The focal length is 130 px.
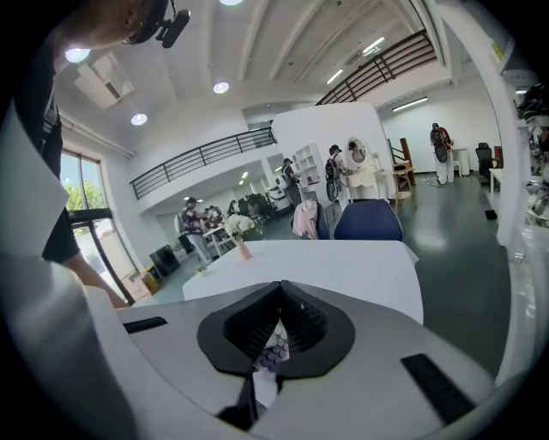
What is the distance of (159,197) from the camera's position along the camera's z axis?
3.757 metres

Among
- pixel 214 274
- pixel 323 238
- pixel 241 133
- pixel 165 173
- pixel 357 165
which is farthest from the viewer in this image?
pixel 241 133

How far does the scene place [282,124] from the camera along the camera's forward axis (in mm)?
4144

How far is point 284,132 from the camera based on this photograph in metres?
4.292

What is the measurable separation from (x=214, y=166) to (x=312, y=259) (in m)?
5.044

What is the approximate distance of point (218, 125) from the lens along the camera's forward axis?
4.209 meters

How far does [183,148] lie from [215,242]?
4100 millimetres

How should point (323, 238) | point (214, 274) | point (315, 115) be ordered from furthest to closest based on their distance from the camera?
point (315, 115), point (323, 238), point (214, 274)

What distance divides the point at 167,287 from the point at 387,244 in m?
4.470

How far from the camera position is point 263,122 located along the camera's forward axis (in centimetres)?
519.9

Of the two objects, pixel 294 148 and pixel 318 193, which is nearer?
pixel 318 193

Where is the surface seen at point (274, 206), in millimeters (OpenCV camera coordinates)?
(-206, -421, 4490)

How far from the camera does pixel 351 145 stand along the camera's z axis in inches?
97.89

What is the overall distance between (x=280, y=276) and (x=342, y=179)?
2554 mm

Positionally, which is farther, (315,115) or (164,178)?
(164,178)

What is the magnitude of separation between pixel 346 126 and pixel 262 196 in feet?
10.432

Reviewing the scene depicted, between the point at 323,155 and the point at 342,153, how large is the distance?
626 millimetres

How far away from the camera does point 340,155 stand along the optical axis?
2419 mm

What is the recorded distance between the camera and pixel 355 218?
78.7cm

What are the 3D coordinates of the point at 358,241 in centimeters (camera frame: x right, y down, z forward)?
(37.6, 10.6, 55.8)

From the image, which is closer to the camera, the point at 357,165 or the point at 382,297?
the point at 382,297

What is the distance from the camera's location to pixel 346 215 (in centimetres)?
84.0

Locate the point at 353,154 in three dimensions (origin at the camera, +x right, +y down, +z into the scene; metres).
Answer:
(1.684, -1.472, 2.552)
